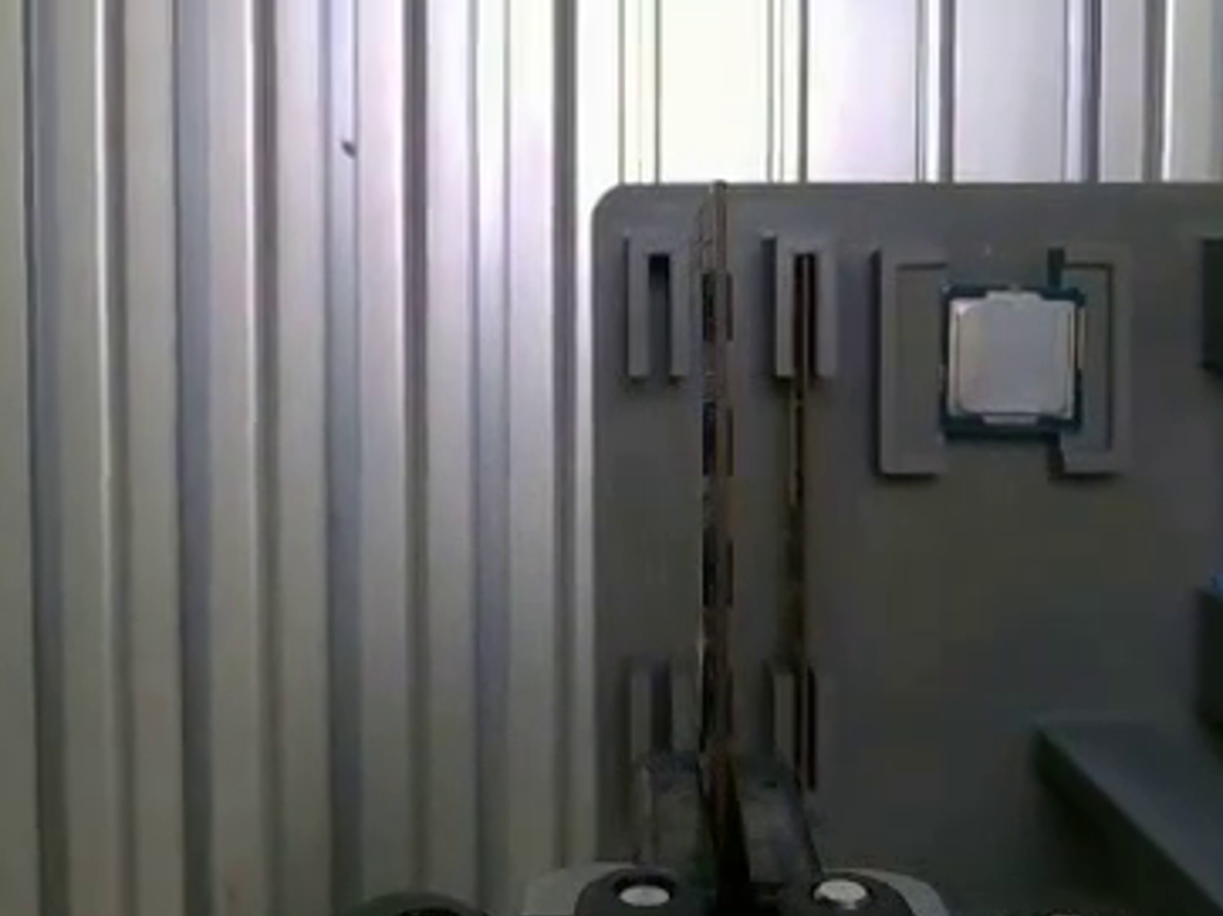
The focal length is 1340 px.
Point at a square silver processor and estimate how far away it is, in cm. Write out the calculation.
Location: (1008, 336)
Edges: (1013, 292), (1013, 424)
Size in the image = 424 − 292 = 132 px
Physical size ≈ 3.3 cm
Depth = focal length × physical size / size in the image = 1340 × 3.3 / 132 = 33.5 cm
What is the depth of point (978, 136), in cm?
35.1
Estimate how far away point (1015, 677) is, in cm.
35.0
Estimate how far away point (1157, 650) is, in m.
0.35
